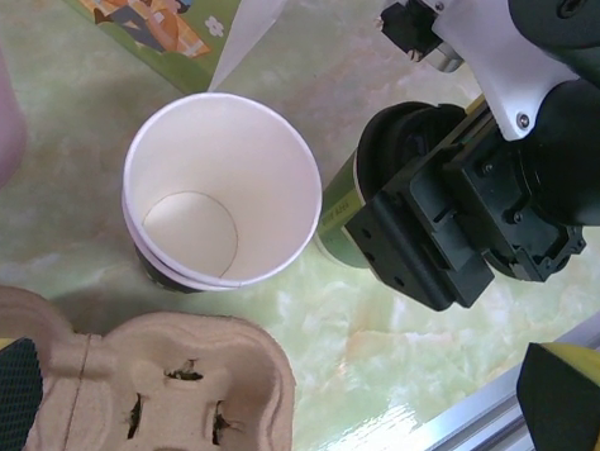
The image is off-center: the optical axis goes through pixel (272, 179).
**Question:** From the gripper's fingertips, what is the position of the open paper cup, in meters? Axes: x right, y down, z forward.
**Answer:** [-0.032, -0.021, 0.218]

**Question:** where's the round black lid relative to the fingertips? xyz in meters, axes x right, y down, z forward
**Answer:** [0.059, -0.046, 0.162]

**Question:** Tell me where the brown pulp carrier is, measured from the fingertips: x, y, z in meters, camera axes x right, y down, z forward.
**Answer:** [-0.075, 0.086, 0.170]

